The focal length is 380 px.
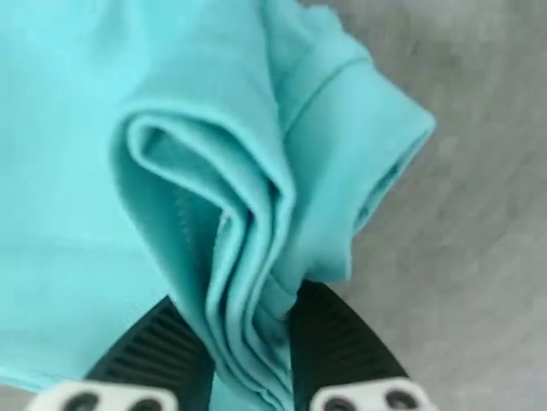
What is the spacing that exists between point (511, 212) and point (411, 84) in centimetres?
7.0

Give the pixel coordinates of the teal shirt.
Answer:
(197, 171)

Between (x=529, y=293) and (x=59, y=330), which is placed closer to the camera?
(x=59, y=330)

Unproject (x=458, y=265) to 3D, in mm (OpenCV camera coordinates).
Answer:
(76, 26, 165)

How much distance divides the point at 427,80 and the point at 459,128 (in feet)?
0.07

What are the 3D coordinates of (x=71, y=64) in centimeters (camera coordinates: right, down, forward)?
(-6.7, -4.5, 12.4)

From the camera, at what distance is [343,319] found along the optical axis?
10.1cm

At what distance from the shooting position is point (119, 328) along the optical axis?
0.15 meters

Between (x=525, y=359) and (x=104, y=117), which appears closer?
(x=104, y=117)

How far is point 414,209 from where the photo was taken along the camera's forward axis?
6.09 inches

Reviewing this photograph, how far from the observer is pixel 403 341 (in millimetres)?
176

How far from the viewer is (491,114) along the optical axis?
0.14 meters

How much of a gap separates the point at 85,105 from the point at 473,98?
0.447ft

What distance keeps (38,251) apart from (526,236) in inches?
7.68

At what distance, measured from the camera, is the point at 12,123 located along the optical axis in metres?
0.13

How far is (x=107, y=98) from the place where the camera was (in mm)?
128

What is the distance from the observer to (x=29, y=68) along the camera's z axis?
0.408 ft

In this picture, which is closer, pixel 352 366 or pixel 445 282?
pixel 352 366
